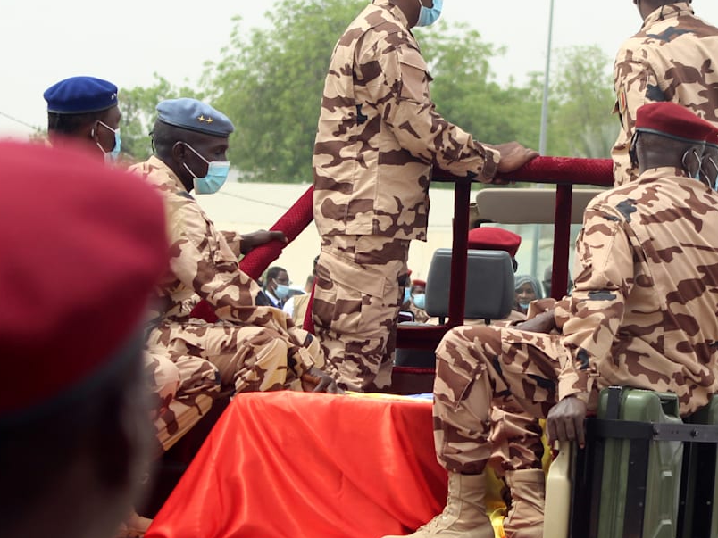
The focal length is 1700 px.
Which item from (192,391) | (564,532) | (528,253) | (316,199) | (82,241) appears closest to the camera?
(82,241)

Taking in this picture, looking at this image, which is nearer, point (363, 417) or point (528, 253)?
point (363, 417)

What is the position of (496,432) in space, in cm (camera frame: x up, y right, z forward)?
(-49, 41, 511)

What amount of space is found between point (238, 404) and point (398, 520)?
0.64m

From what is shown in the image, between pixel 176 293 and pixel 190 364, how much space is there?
29cm

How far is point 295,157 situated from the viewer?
62.0m

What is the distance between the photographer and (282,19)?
61308 mm

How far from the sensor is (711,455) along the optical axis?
16.2 ft

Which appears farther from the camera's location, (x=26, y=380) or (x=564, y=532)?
(x=564, y=532)

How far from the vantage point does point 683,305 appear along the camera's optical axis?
5215 millimetres

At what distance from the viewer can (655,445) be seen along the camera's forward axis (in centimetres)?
465

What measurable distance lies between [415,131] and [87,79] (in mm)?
1236

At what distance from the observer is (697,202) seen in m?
5.24

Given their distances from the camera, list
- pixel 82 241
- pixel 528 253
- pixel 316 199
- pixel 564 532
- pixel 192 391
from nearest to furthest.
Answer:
pixel 82 241
pixel 564 532
pixel 192 391
pixel 316 199
pixel 528 253

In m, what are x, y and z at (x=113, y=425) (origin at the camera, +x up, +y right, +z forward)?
(-0.12, -0.18, 1.25)

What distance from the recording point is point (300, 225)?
21.7 feet

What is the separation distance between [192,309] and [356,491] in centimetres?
94

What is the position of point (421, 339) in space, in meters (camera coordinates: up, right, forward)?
(-0.30, 0.27, 7.21)

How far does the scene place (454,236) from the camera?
7.11 metres

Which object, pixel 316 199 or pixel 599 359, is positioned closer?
pixel 599 359

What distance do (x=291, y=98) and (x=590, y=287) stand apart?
5651cm

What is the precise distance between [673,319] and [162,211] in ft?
13.5

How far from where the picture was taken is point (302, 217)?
21.8ft
